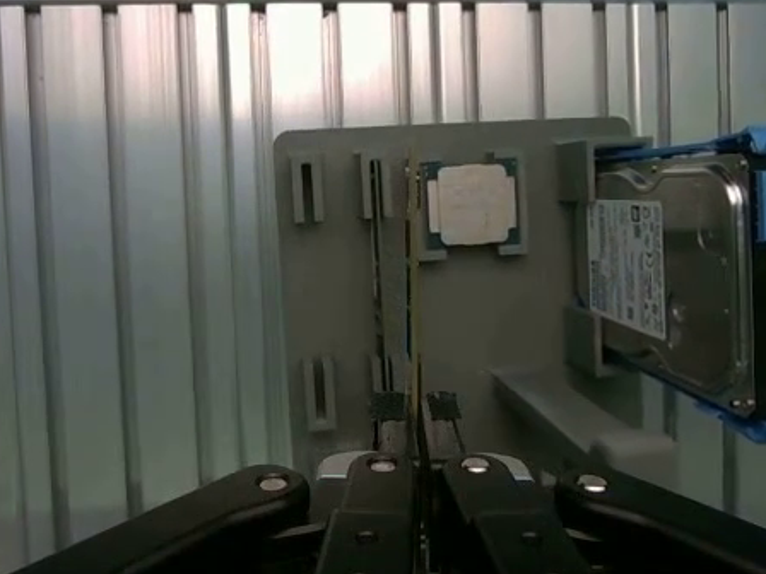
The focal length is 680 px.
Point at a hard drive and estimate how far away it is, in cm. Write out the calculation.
Pixel: (688, 289)
Opposite edges: (689, 158), (695, 395)
Size in the image = √((695 − 689)² + (395 − 158)²) = 237 px
Real size ≈ 10.0 cm
Depth = focal length × real size / size in the image = 680 × 10.0 / 237 = 28.7 cm
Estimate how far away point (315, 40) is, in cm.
37.6
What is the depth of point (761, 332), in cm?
24.6
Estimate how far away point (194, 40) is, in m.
0.368
